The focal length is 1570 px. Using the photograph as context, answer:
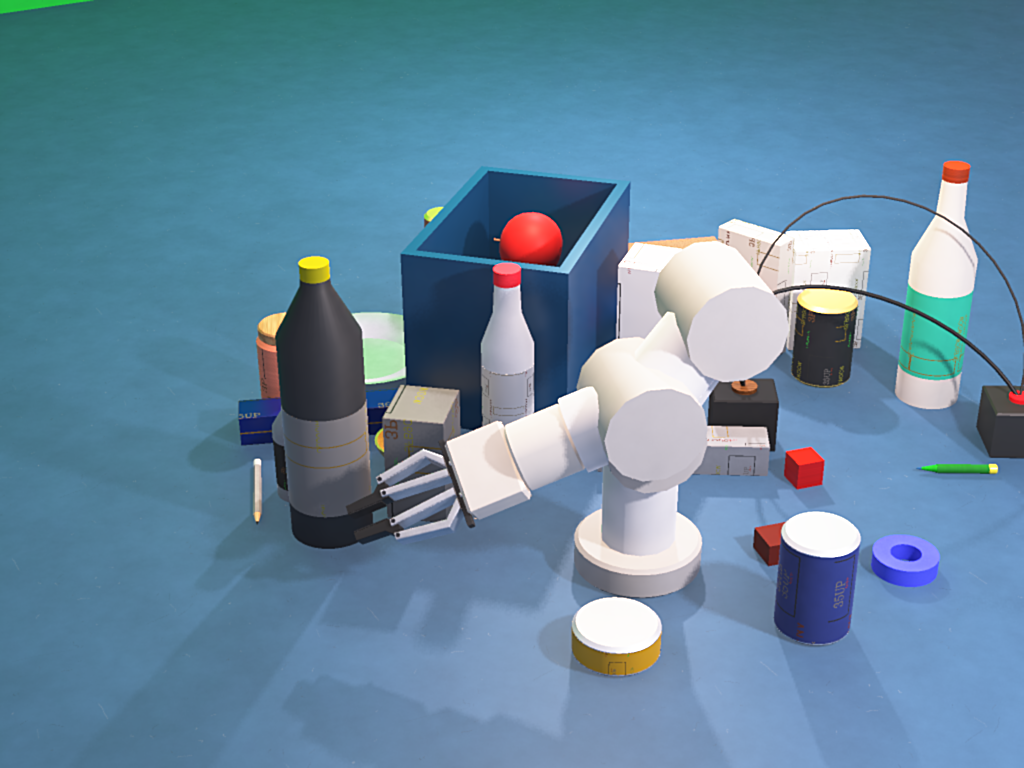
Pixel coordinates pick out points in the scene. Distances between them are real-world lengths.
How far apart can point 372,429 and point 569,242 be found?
38.5cm

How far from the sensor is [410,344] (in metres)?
1.852

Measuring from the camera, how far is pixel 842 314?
6.296 feet

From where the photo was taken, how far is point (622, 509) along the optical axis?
5.129ft

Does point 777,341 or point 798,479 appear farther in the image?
point 798,479

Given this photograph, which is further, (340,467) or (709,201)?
(709,201)

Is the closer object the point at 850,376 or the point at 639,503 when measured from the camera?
the point at 639,503

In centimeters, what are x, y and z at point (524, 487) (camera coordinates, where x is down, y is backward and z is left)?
(9.9, -149.8, -1.2)

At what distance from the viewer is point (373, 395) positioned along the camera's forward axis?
1.881 m

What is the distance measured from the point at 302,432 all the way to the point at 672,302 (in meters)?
0.400

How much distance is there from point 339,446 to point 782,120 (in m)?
1.548

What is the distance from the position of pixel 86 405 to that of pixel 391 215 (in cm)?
70.5

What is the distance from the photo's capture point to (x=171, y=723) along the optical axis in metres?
1.415

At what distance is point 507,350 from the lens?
5.739 feet

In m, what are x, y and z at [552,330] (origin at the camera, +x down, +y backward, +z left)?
(-0.061, -1.786, -0.046)

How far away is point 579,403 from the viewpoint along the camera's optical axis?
1.491 m

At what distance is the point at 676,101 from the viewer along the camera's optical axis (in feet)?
9.804
